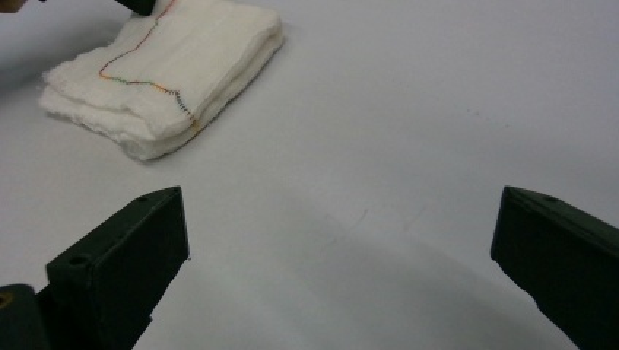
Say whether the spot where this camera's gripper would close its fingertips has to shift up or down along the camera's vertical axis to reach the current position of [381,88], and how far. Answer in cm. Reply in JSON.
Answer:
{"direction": "up", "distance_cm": 5.8}

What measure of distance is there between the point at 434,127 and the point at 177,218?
0.428ft

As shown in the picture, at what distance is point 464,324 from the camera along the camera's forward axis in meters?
0.110

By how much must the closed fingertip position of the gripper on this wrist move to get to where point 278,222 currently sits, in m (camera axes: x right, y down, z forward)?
(-0.023, 0.016, 0.035)

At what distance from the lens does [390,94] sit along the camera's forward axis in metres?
0.182

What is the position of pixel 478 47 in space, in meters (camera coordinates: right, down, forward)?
(0.102, -0.077, 0.191)

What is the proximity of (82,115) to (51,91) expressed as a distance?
0.048 meters

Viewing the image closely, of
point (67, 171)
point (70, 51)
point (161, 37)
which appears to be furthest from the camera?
point (70, 51)

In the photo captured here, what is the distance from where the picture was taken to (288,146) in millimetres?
174

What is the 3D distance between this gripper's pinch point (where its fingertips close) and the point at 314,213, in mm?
37

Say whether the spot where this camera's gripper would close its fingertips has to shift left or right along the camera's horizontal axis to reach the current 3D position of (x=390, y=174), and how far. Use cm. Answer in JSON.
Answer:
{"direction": "right", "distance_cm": 3.0}

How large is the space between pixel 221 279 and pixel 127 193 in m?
0.083

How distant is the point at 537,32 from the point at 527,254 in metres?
0.175

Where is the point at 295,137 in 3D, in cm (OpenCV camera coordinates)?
(-0.7, -2.1, 17.6)

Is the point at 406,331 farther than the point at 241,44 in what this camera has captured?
No

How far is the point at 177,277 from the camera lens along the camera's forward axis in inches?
5.50

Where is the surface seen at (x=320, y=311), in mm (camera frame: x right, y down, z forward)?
(4, 52, 121)

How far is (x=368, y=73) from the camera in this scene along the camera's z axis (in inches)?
7.73

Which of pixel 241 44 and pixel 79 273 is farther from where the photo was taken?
pixel 241 44

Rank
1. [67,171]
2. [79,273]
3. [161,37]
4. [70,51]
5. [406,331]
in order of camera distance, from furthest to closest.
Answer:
[70,51], [161,37], [67,171], [406,331], [79,273]

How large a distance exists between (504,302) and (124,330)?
0.385 ft

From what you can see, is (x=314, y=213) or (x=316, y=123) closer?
(x=314, y=213)

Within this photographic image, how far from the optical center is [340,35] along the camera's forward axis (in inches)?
8.88

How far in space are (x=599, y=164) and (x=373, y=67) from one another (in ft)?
0.402

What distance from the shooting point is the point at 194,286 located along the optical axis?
137 mm

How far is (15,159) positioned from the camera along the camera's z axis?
0.215 m

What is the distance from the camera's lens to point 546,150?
14.2cm
